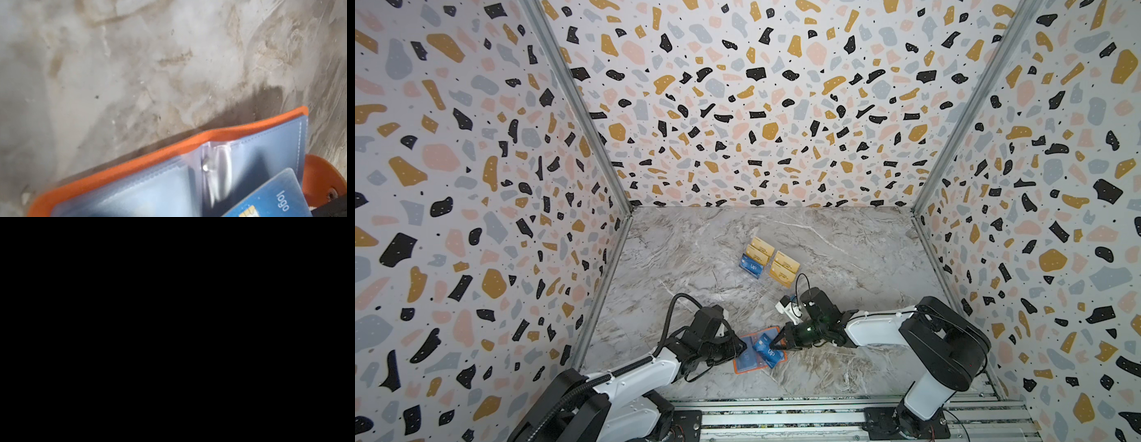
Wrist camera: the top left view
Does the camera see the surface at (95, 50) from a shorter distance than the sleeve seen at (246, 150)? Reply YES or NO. YES.
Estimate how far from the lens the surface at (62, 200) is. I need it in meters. That's 0.079m.
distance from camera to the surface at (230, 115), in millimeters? Approximately 134mm.
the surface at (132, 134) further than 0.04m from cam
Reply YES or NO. YES.
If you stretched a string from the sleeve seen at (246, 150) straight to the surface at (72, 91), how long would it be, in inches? Just about 3.3in.
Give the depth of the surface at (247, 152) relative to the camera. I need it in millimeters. 125mm, roughly.
